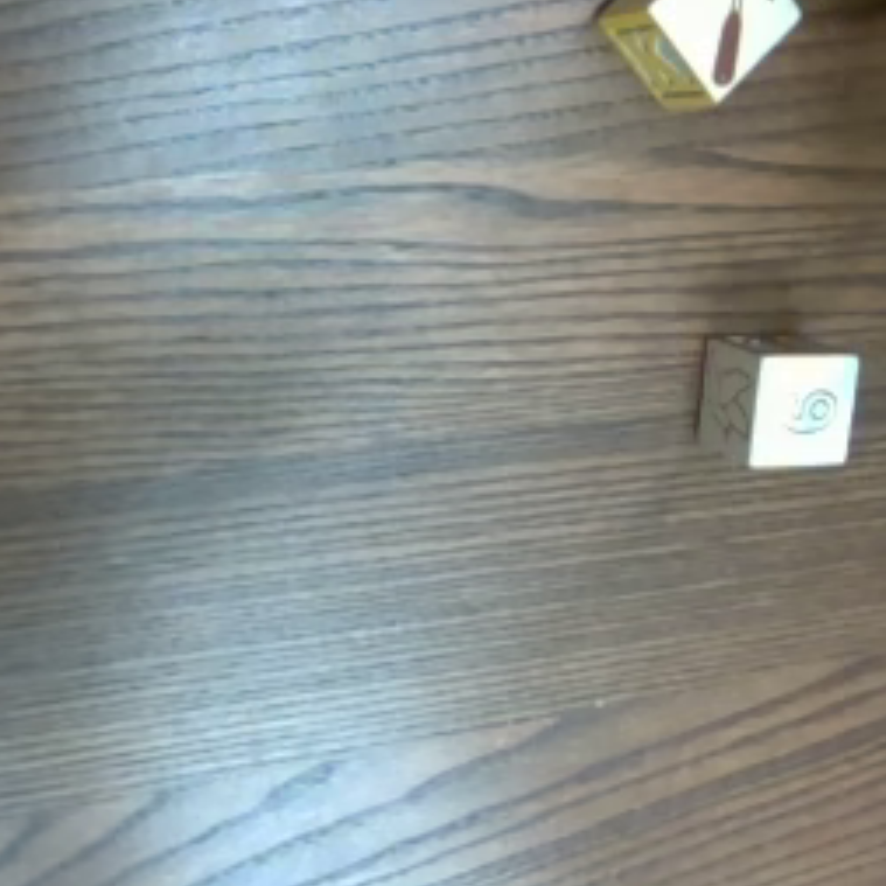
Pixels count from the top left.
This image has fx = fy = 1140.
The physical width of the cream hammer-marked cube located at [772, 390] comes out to 0.04m.
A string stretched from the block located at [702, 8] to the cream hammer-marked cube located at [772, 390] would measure 0.10m.
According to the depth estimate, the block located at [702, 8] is 0.26m from the camera.
